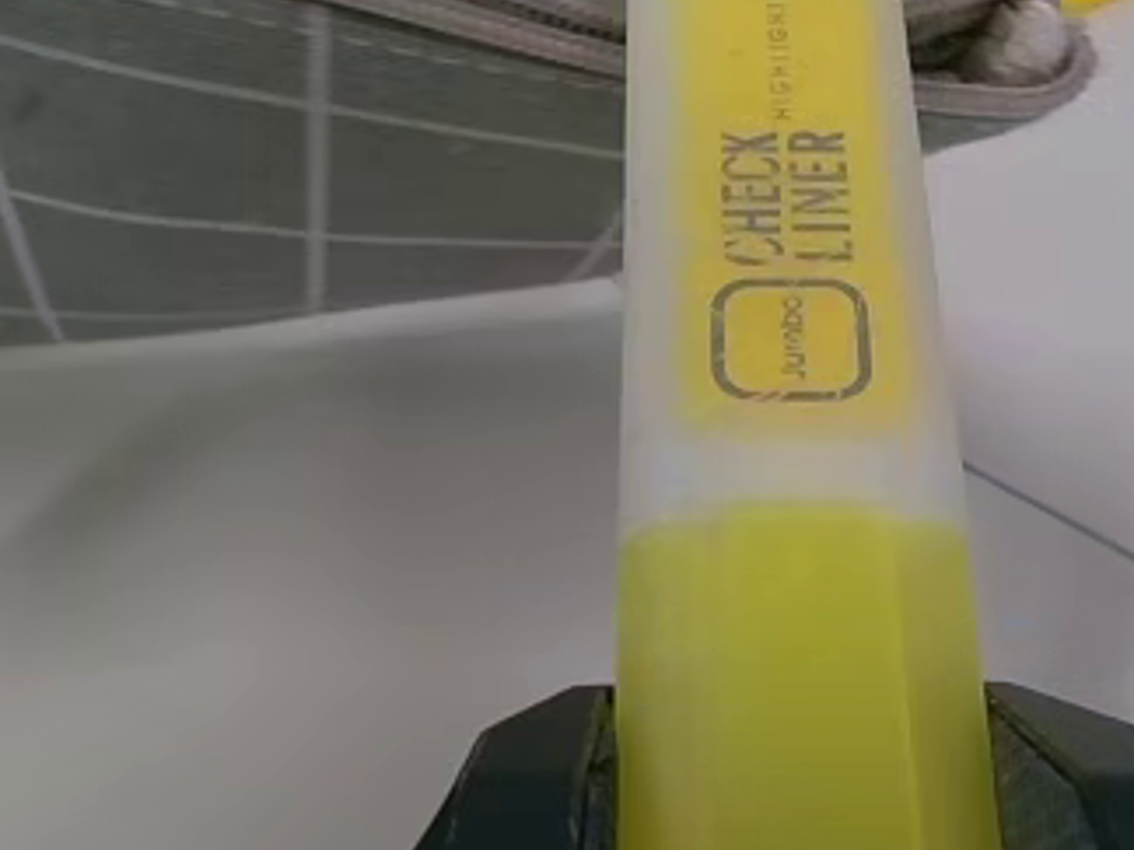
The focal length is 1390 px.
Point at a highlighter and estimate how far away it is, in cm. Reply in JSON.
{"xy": [789, 582], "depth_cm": 9.7}
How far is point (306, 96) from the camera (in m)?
0.153
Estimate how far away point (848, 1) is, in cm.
12.6
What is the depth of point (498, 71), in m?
0.154
